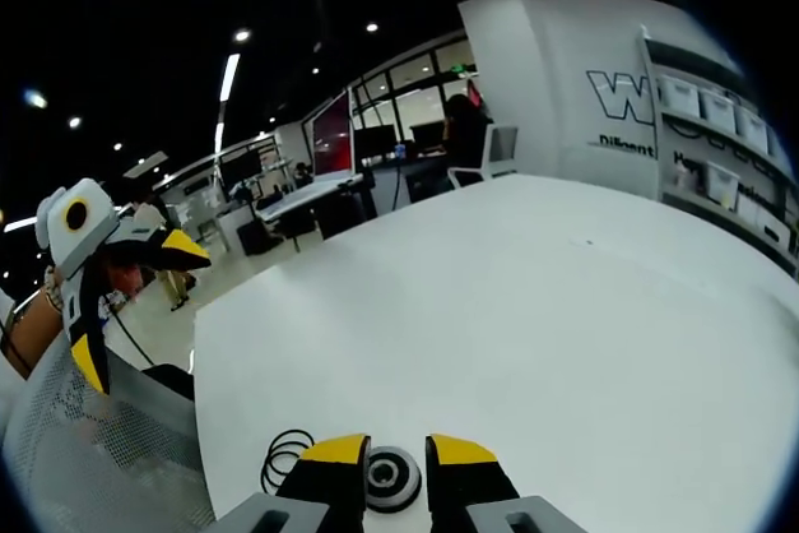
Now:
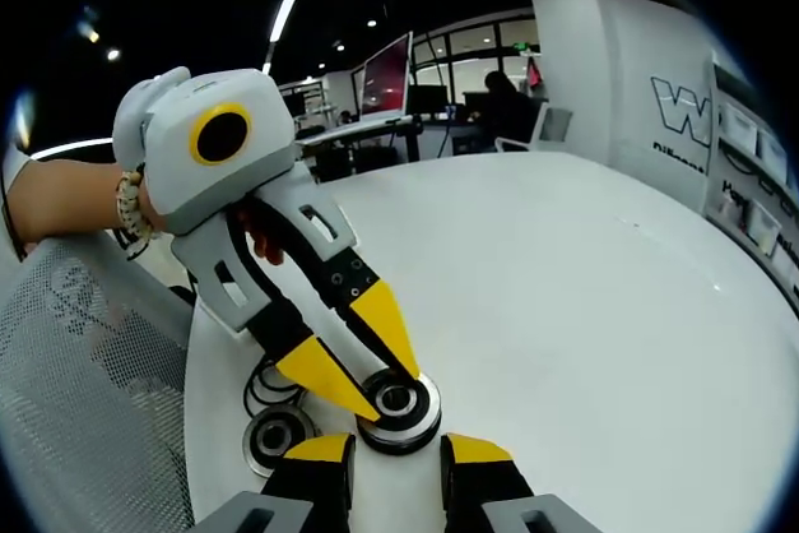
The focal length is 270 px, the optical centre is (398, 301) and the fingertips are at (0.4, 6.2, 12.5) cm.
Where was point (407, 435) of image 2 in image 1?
[396, 498]
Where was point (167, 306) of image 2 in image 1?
[169, 401]
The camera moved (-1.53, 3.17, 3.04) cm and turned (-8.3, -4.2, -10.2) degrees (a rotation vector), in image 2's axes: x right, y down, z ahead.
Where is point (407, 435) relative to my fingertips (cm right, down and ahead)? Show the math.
Same point in image 1: (396, 498)
Lens distortion: too large to triangulate
Depth by eye ≈ 11.1 cm
Right of the camera ≈ 0.4 cm
Down from the camera ≈ 6.0 cm
From the fingertips = (right, down, depth) - fingertips = (0.4, 6.0, 11.1) - (0.4, 6.2, 12.5) = (0.0, -0.2, -1.4) cm
Would the fingertips close on that exact spot? yes
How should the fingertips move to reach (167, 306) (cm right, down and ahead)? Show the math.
Same point in image 1: (169, 401)
Lens distortion: too large to triangulate
Depth by eye ≈ 20.7 cm
Right of the camera ≈ -24.3 cm
Down from the camera ≈ 0.5 cm
From the fingertips = (right, down, depth) - fingertips = (-24.3, 0.5, 20.7) - (0.4, 6.2, 12.5) = (-24.7, -5.7, 8.2) cm
Would the fingertips close on that exact spot? no
